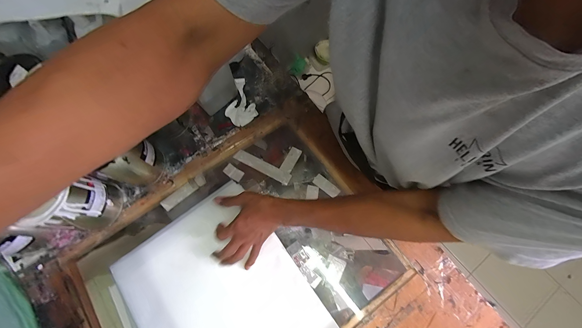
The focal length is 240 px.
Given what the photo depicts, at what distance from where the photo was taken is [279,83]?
0.64 m

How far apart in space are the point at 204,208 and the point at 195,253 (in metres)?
0.09

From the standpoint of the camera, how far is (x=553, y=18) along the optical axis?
13.4 centimetres

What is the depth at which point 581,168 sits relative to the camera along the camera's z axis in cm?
16.8

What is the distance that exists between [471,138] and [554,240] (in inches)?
4.54

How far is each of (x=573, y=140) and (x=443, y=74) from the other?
0.09 m

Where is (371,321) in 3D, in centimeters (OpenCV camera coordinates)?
(15.3, 29.8, 46.4)

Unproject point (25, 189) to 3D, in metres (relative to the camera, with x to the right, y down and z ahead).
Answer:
(-0.156, 0.015, 0.143)

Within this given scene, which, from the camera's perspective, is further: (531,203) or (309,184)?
(309,184)

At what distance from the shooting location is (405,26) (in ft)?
0.66

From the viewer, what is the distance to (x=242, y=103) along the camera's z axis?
610 millimetres

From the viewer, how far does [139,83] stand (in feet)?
0.61

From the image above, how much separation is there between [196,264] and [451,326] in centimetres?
50.6

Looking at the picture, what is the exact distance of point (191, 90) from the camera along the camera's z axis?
22.5 cm

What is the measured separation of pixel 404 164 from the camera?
306 millimetres

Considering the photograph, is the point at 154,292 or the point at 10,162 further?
the point at 154,292

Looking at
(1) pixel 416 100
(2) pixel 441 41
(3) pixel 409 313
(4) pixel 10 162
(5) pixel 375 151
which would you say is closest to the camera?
(4) pixel 10 162

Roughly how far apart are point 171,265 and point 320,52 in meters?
1.49

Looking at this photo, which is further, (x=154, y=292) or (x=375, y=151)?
(x=154, y=292)

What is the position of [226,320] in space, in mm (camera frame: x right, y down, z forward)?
(-125, 303, 473)

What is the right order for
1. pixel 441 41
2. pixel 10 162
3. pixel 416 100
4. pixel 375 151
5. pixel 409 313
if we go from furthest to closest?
1. pixel 409 313
2. pixel 375 151
3. pixel 416 100
4. pixel 441 41
5. pixel 10 162

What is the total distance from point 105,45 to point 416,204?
1.263ft

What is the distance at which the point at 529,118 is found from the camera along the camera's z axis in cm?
16.4
